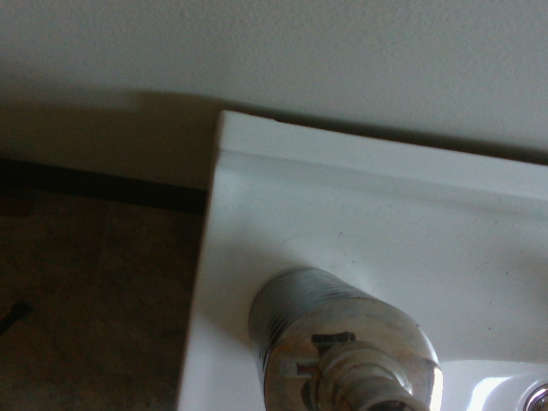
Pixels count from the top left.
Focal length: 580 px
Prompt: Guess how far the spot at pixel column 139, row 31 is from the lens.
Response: 21.7 centimetres

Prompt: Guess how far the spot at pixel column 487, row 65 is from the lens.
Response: 19.9 centimetres

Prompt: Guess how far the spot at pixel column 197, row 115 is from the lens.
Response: 34.9 centimetres

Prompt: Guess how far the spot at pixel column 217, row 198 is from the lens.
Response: 33.4 centimetres

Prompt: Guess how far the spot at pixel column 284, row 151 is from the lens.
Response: 28.1 centimetres

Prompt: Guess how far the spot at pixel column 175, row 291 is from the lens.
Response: 111.2 centimetres

